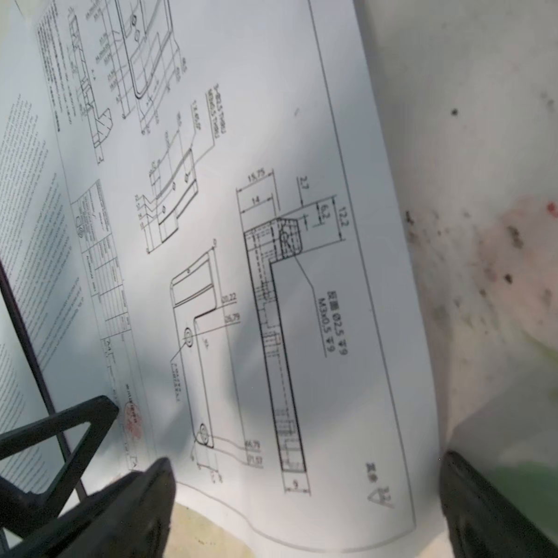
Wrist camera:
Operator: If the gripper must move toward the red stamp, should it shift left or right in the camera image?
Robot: Left
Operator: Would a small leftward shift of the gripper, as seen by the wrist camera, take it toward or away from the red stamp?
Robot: Toward
